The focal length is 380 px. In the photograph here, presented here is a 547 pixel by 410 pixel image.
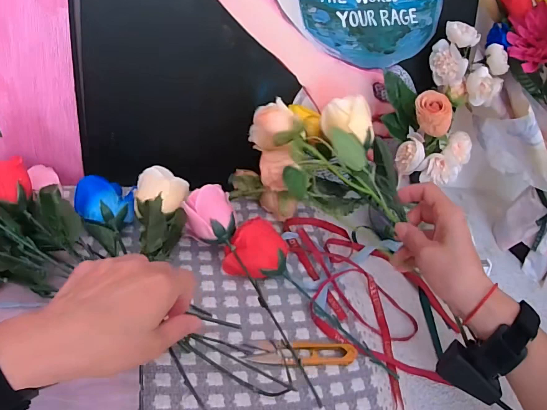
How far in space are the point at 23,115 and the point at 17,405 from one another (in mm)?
320

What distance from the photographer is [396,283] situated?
0.411 metres

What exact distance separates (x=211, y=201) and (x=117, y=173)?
5.45 inches

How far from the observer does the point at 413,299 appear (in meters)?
0.399

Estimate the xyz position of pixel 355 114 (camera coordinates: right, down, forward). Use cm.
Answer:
(8.3, -8.5, 35.9)

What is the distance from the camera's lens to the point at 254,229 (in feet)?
1.183

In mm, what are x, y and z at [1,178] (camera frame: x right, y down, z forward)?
(-225, -23, 262)

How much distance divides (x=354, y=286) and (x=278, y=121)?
187 mm

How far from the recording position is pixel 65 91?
0.349 meters

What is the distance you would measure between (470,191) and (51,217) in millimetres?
626

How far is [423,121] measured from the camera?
14.50 inches

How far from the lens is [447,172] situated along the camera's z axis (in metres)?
0.389

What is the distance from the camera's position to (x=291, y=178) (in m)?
0.336

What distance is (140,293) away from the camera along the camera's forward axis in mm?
211

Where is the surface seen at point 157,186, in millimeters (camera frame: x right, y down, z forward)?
(-110, -18, 355)

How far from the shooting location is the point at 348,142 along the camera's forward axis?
1.087 ft
